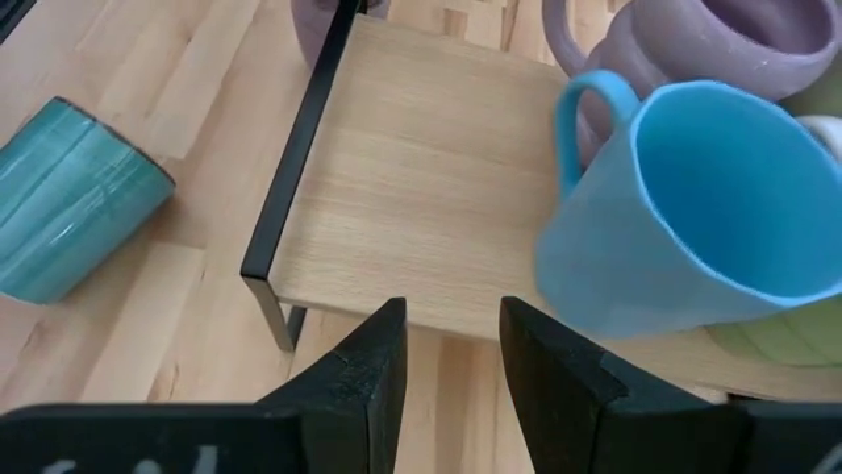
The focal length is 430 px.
quick one: wrist camera frame, up or down for the fingers to point at the handle seen at (607, 83) Up
Q: fingertip offset to the blue mug seen at (700, 267) in gripper frame (meters)? Right: 0.077 m, up: 0.002 m, forward: 0.023 m
How far must the arm move sideways so the gripper is aligned with the ribbed teal mug seen at (83, 184) (meters)? Left: 0.225 m
Suppose you drive the end effector forward by 0.13 m. Would you still come up short of the handle seen at (607, 83)? Write 1 for yes and 0 for no. 0
I need to line up with the handle seen at (607, 83). How far sideways (meters)? Right: 0.068 m
